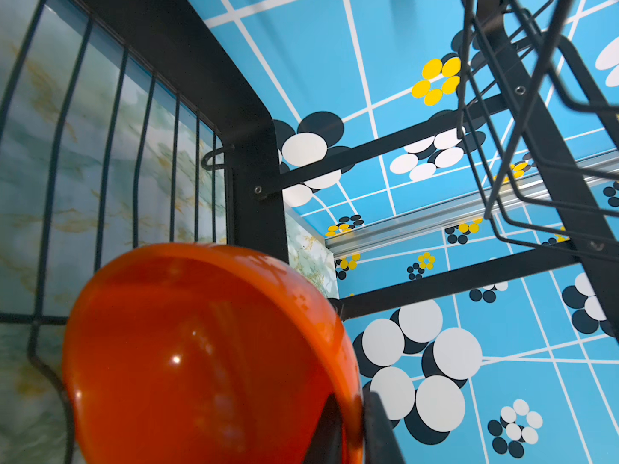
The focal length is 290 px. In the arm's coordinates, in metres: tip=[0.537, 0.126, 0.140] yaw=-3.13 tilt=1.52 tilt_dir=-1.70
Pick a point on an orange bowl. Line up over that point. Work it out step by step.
Orange bowl: pixel (186, 408)
Going straight down, the gripper lands at: (159, 445)
Error right in the image ≈ -0.001 m
Error up in the image ≈ 0.011 m
Image right, in the arm's axes = (cos(yaw), sin(yaw)) = (cos(-3.13), sin(-3.13)) = (-1.000, -0.012)
Image up, in the arm's axes = (-sin(yaw), cos(yaw)) = (0.012, -1.000)
Move = error right * image right + error up * image up = -0.001 * (-1.000, -0.012) + 0.011 * (0.012, -1.000) = (0.001, -0.011) m
New position = tip + move = (0.537, 0.126) + (0.001, -0.011) = (0.538, 0.115) m
Length of the move = sqrt(0.001^2 + (-0.011)^2) = 0.011 m
Lined up already (within 0.02 m)? 0.011 < 0.02, so yes
